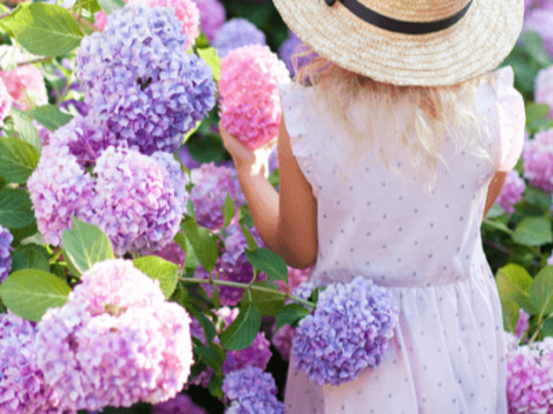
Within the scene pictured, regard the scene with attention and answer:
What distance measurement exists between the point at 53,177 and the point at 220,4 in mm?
2494

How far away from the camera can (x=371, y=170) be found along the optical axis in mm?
1738

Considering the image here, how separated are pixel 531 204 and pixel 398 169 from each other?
4.92 ft

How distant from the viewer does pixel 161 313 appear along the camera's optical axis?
1.21 m

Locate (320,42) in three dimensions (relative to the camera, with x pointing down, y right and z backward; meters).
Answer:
(-0.29, 0.07, -1.61)

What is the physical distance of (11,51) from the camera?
6.79 ft

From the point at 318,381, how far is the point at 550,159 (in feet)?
5.48

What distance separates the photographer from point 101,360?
1.16 metres

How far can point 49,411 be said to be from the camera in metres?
1.29

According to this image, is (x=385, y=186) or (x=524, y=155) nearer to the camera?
(x=385, y=186)

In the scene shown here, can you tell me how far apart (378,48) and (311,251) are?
45 centimetres

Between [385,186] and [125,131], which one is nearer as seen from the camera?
[125,131]

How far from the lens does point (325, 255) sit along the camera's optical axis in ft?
6.07

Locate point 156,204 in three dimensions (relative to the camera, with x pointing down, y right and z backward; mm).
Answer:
(-3, -176, -1341)

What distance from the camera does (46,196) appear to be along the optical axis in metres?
1.34

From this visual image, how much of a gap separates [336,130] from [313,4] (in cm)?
23

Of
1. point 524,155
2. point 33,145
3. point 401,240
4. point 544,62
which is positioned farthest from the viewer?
point 544,62

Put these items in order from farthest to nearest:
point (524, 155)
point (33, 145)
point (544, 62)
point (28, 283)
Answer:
point (544, 62) → point (524, 155) → point (33, 145) → point (28, 283)

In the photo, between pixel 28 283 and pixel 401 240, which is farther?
pixel 401 240

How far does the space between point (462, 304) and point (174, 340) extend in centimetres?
88

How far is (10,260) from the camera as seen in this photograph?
1405 millimetres

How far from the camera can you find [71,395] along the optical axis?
1.18 m

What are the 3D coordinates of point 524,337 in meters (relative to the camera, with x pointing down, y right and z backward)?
(0.32, 0.61, -2.37)
